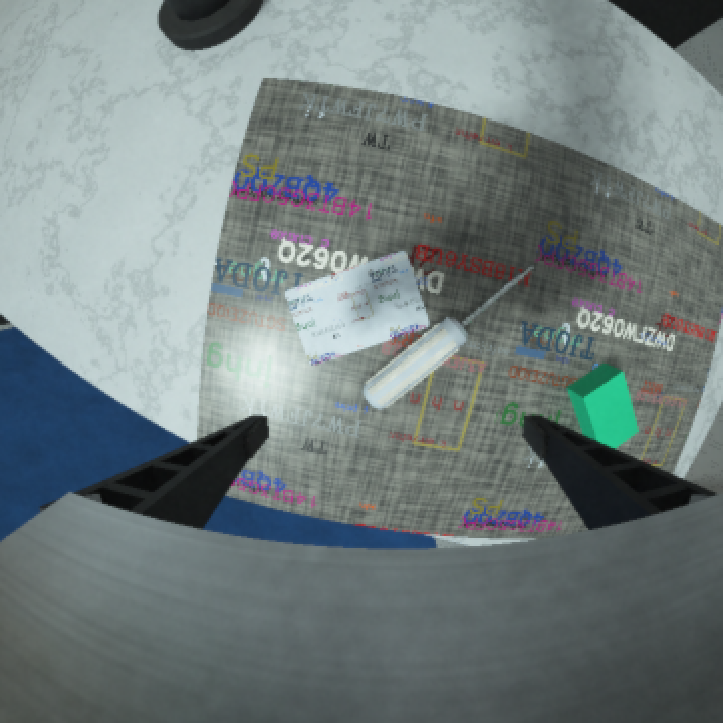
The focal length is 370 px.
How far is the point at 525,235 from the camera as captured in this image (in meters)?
0.231

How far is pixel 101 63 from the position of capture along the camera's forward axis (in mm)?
202

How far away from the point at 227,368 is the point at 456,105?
0.250 m

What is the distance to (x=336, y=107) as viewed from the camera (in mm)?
214

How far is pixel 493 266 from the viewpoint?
23.7 cm

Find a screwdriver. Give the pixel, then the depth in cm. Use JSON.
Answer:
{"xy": [424, 354], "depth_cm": 23.2}

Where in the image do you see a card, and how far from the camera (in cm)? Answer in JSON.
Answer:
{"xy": [358, 308], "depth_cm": 24.6}

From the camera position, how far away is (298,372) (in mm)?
259

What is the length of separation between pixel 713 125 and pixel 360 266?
1.260 ft

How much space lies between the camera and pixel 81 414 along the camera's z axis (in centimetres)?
67.9

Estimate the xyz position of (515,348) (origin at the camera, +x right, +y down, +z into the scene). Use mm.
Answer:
(109, -8, 250)

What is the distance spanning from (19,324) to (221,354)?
24.3cm

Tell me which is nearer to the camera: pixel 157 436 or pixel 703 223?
pixel 703 223

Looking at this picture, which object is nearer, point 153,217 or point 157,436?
point 153,217

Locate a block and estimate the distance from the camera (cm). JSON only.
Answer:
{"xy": [603, 406], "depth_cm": 23.1}

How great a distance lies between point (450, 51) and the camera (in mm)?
200

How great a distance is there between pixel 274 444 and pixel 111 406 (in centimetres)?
73.7

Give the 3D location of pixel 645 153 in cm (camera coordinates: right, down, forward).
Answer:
(23.4, -16.6, 20.9)

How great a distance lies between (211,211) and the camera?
0.773ft

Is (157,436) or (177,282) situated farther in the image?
(157,436)
